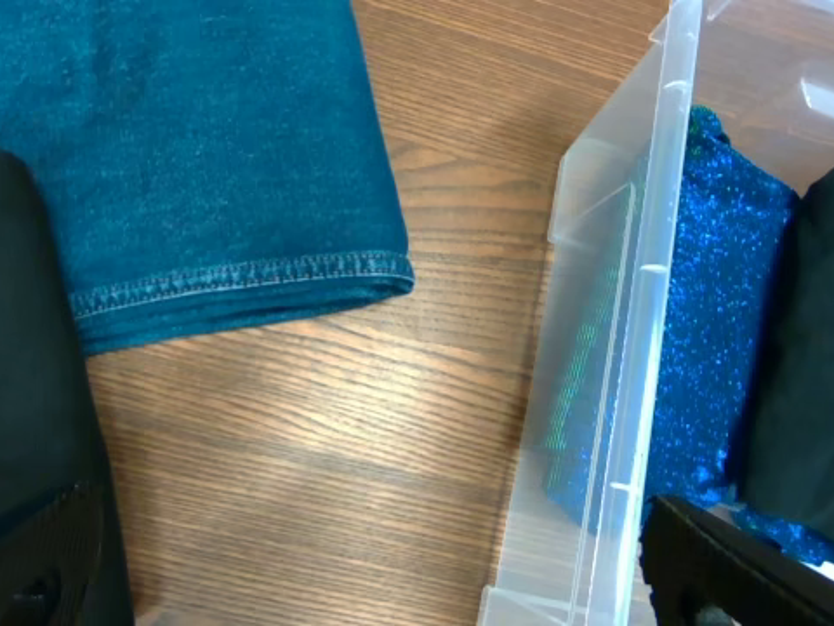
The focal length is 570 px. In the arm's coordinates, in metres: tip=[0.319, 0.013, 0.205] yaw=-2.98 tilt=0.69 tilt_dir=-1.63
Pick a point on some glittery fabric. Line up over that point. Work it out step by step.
Glittery fabric: pixel (735, 200)
Spot straight below the gripper: (293, 463)
Error right in the image ≈ 0.229 m
Error up in the image ≈ 0.140 m
Image right, in the arm's axes = (cos(yaw), sin(yaw)) = (cos(-2.98), sin(-2.98)) = (-0.987, -0.161)
Image up, in the arm's axes = (-sin(yaw), cos(yaw)) = (0.161, -0.987)
Move = error right × image right + error up × image up = 0.229 × (-0.987, -0.161) + 0.140 × (0.161, -0.987) = (-0.203, -0.175) m
Target = tip + move = (0.319, 0.013) + (-0.203, -0.175) = (0.116, -0.162) m
Distance to move = √((-0.203)² + (-0.175)²) = 0.268 m
Lined up before moving (within 0.02 m)? 0.268 ≥ 0.02, so no
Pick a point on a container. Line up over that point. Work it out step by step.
Container: pixel (801, 68)
Spot straight below the gripper: (293, 463)
Error right in the image ≈ 0.235 m
Error up in the image ≈ 0.192 m
Image right, in the arm's axes = (cos(yaw), sin(yaw)) = (cos(-2.98), sin(-2.98)) = (-0.987, -0.161)
Image up, in the arm's axes = (-sin(yaw), cos(yaw)) = (0.161, -0.987)
Move = error right × image right + error up × image up = 0.235 × (-0.987, -0.161) + 0.192 × (0.161, -0.987) = (-0.201, -0.227) m
Target = tip + move = (0.319, 0.013) + (-0.201, -0.227) = (0.118, -0.214) m
Distance to move = √((-0.201)² + (-0.227)²) = 0.303 m
Lined up before moving (within 0.02 m)? 0.303 ≥ 0.02, so no
